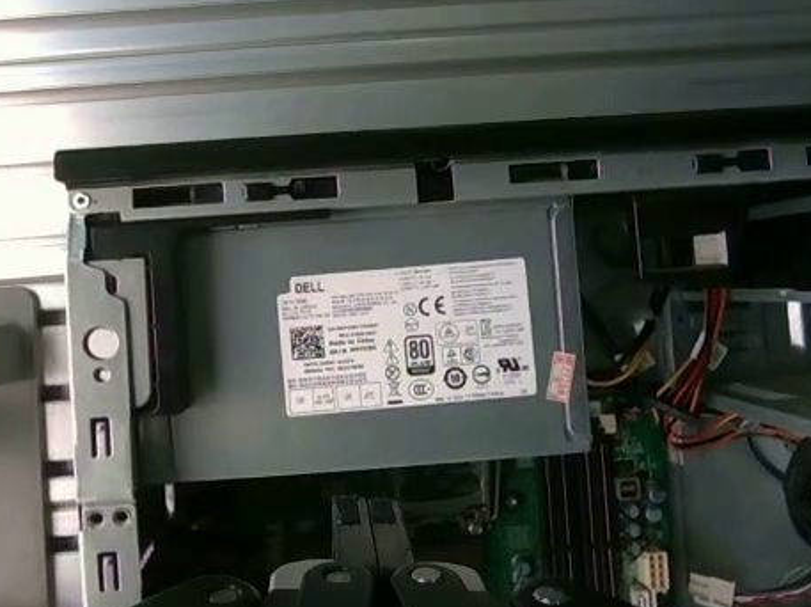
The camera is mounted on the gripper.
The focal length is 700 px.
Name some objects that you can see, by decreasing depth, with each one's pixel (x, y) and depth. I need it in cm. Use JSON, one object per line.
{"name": "green circuit board", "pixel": [636, 478], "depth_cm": 34.9}
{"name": "gray power supply unit", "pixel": [252, 325], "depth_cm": 21.5}

